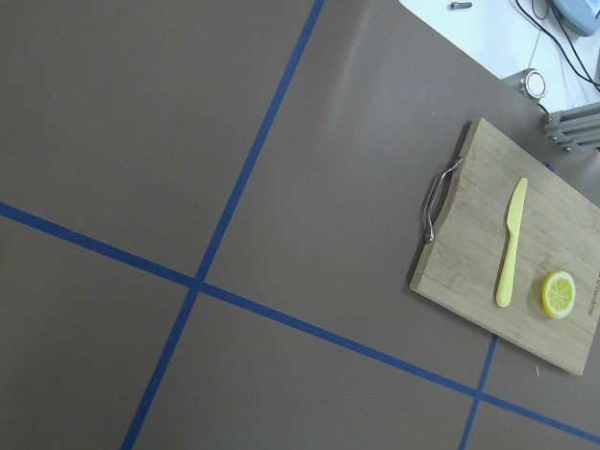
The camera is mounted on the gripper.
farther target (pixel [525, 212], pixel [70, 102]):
pixel [525, 212]
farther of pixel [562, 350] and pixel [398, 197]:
pixel [562, 350]
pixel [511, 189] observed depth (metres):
0.590
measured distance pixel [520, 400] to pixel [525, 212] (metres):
0.260
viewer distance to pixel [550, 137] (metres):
0.637
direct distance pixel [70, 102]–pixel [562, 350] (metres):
0.681
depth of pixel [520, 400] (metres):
0.616
